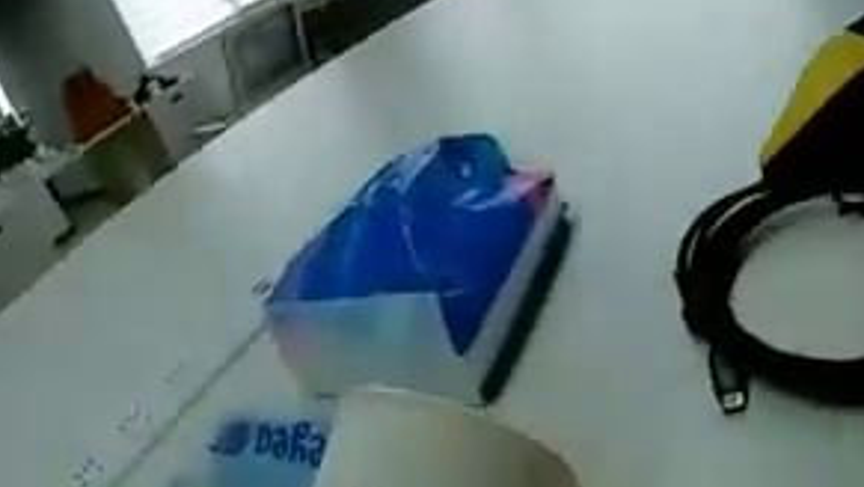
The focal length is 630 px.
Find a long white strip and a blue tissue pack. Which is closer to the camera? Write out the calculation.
Long white strip: at (123, 440), depth ≈ 31.5 cm
Blue tissue pack: at (420, 271), depth ≈ 24.5 cm
Depths: 24.5 < 31.5
Closer: blue tissue pack
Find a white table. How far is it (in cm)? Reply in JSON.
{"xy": [702, 54], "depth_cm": 45.8}
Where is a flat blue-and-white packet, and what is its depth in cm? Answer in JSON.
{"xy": [256, 455], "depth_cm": 22.6}
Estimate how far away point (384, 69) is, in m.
0.863
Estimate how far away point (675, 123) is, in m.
0.378
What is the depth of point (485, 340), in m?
0.247
